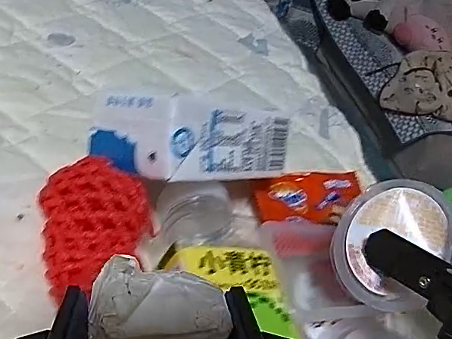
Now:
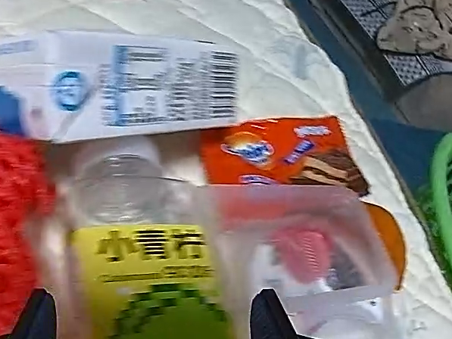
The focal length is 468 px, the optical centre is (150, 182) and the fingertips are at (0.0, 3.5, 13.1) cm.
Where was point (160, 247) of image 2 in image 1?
[242, 266]
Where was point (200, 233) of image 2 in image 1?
[267, 256]
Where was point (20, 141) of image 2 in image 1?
[135, 178]
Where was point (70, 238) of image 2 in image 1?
[171, 256]
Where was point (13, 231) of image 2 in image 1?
[132, 247]
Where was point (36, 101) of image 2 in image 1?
[153, 147]
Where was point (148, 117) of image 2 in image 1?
[228, 167]
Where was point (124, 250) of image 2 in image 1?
[217, 266]
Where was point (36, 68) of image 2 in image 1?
[155, 122]
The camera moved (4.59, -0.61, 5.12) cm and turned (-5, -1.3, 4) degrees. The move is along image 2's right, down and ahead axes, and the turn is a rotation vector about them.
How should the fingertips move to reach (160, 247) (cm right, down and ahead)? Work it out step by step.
In image 1: (242, 266)
Lens distortion: small
Corrected for the turn = (242, 266) rotated by (5, 1.3, -4) degrees = (256, 218)
Disparity in x = 256 - 160 = 96 px
Pixels from centre = 256 - 150 = 106 px
Depth = (focal length * move right - pixels from centre * move ahead) / disparity = (468 * 4.59 - 106 * 5.12) / 96 = (2148.12 - 542.72) / 96 = 1605.4 / 96 = 16.7 cm
Right of the camera = (x - centre x) * depth / focal length = (160 - 150) * 16.7 / 468 = 0.4 cm
Down from the camera = (y - centre y) * depth / focal length = (247 - 182) * 16.7 / 468 = 2.3 cm
Offset = (right, down, depth) - fingertips = (0.4, 2.3, 16.7) - (0.0, 3.5, 13.1) = (0.4, -1.2, 3.6) cm
Between the fingers? no
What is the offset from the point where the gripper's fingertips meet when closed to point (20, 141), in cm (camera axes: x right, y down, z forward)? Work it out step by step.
In image 1: (135, 178)
Lens distortion: small
Corrected for the turn = (135, 178) rotated by (5, 1.3, -4) degrees = (144, 138)
Disparity in x = 144 - 20 = 124 px
Pixels from centre = 144 - 150 = -6 px
Depth = (focal length * move right - pixels from centre * move ahead) / disparity = (468 * 4.59 - (-6) * 5.12) / 124 = (2148.12 - (-30.72)) / 124 = 2178.84 / 124 = 17.6 cm
Right of the camera: about -5.1 cm
Down from the camera: about -1.6 cm
Offset = (right, down, depth) - fingertips = (-5.1, -1.6, 17.6) - (0.0, 3.5, 13.1) = (-5.1, -5.1, 4.5) cm
Between the fingers? no
